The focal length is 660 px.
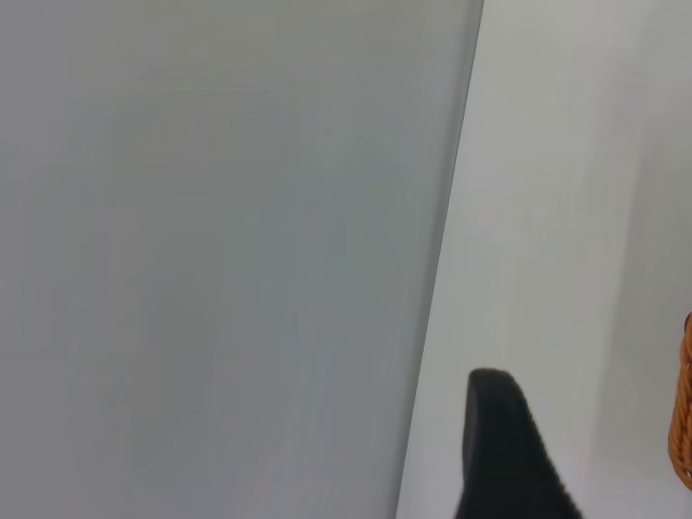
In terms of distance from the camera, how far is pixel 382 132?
519 millimetres

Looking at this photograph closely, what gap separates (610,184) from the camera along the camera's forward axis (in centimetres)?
42.2

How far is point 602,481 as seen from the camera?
1.281 ft

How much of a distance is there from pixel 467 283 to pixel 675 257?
17.5cm

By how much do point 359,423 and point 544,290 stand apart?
19.2 cm

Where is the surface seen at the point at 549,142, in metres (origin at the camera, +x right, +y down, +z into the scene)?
(0.138, -0.088, 0.468)

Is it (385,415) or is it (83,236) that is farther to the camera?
(385,415)

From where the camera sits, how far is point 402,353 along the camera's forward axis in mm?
564

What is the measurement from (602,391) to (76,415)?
314 mm

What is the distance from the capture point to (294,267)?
0.489m

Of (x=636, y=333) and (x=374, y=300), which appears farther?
(x=374, y=300)

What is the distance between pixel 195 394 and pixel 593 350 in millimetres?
262

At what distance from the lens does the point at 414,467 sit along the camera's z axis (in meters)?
0.563

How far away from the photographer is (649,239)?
0.395 m

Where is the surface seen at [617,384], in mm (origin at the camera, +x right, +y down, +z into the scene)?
(157, 69, 396)

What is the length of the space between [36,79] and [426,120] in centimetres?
29.6

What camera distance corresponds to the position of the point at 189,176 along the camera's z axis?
0.430 meters

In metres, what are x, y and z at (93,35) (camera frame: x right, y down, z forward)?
(-0.148, -0.133, 0.382)

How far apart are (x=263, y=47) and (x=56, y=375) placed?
0.249 meters

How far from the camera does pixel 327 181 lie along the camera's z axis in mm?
496
